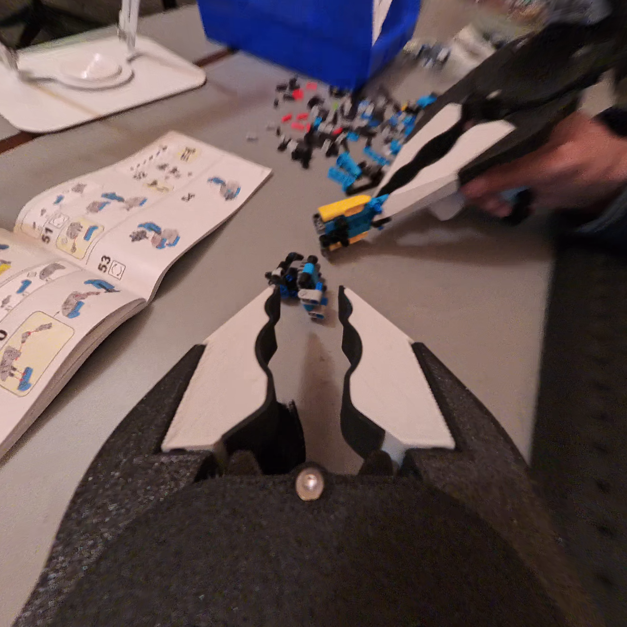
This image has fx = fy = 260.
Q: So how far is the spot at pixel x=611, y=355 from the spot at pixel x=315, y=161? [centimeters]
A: 31.3
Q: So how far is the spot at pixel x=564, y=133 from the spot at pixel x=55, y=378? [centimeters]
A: 36.4
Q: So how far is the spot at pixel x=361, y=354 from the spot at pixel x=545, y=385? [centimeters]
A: 18.5
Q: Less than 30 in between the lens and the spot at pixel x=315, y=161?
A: yep
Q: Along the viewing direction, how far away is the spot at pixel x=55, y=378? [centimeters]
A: 15.0
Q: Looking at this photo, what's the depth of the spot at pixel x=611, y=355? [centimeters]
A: 19.1
